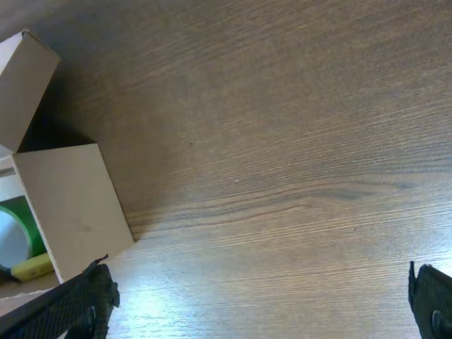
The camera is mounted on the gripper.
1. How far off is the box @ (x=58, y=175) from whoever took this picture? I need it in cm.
31.2 centimetres.
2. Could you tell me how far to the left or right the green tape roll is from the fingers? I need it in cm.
Left 31.2 centimetres.
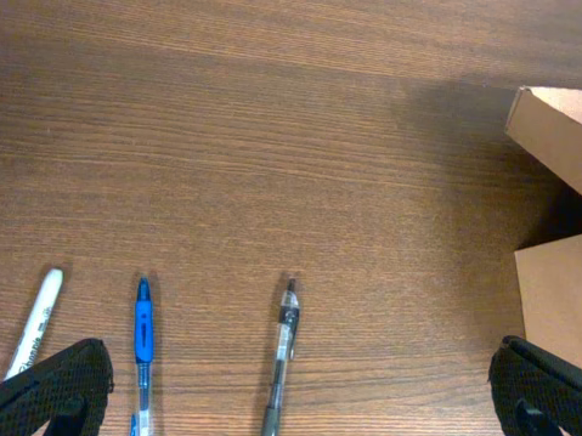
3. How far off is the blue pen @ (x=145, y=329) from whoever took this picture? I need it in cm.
26.6 centimetres.
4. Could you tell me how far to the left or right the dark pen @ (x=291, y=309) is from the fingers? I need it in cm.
Left 1.1 centimetres.
